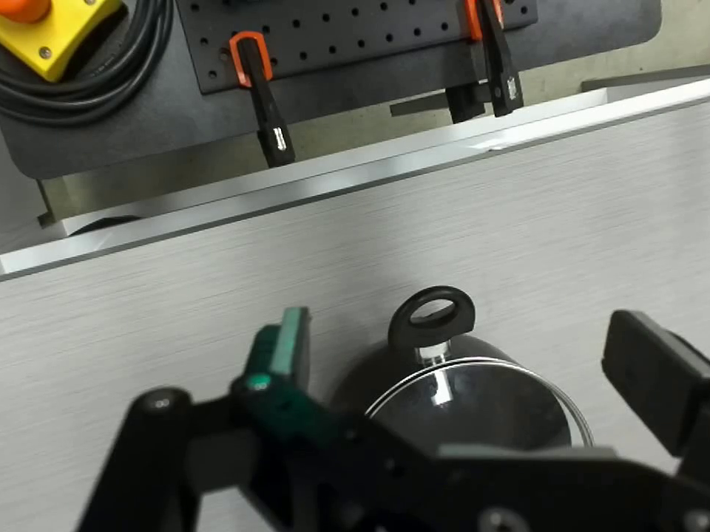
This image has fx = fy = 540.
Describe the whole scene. A black robot gripper is in the foreground over a light grey, brushed-looking surface, with a pot that has a glass lid and a black loop handle between its jaws. Beyond the edge of that surface is a dark platform with a perforated plate held by two black and orange clamps. A yellow box with an orange button and a coil of black cable sit in the top left corner.
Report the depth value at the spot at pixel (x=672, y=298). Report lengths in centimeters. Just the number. 66.0
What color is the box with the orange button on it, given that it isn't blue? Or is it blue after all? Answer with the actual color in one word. Yellow
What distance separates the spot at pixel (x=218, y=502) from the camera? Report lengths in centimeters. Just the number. 58.9
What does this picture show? It shows a robot gripper over a light grey surface with a glass-lidded pot on it, next to a dark platform with clamps, a black cable and a yellow box.
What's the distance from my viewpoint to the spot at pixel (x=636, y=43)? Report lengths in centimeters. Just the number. 65.3
